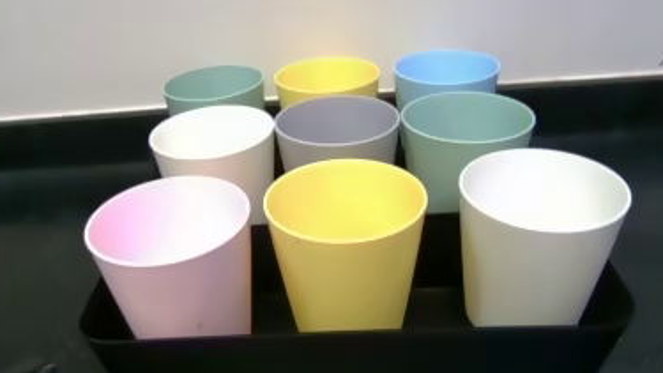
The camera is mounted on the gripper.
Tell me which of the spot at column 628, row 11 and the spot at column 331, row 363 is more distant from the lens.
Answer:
spot at column 628, row 11
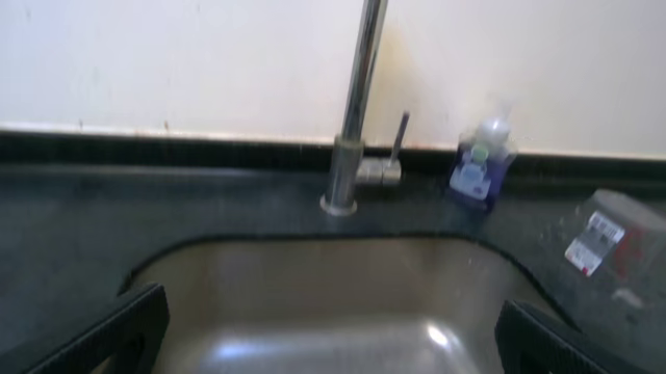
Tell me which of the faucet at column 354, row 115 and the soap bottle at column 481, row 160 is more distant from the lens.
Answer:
soap bottle
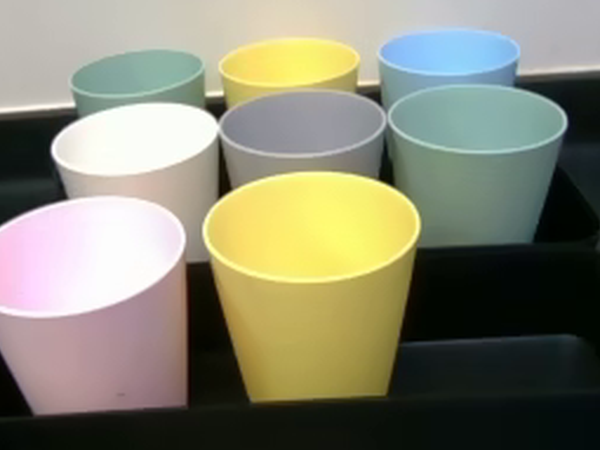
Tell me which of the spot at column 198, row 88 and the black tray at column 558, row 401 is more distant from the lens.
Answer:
spot at column 198, row 88
